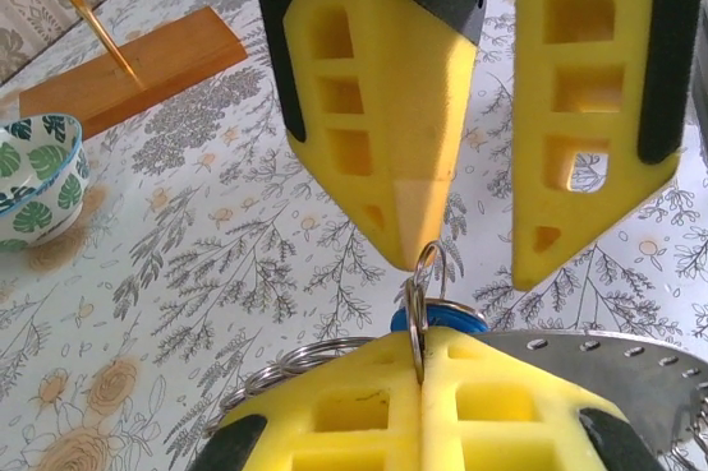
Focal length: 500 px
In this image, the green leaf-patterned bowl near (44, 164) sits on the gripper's left.
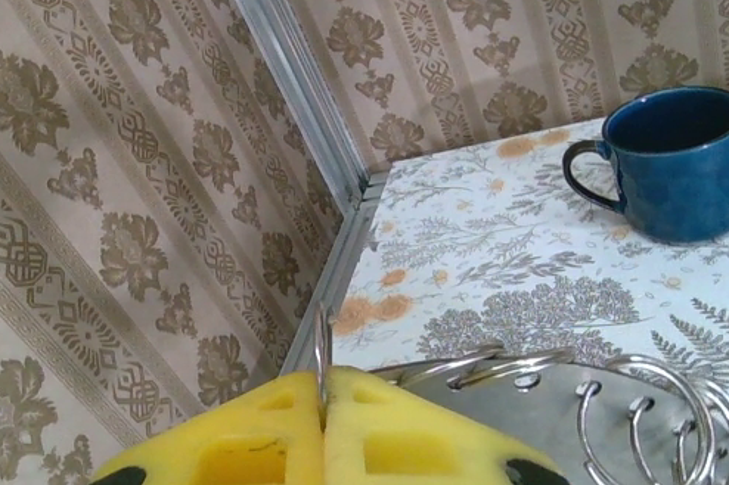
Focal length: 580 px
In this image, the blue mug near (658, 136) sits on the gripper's right.
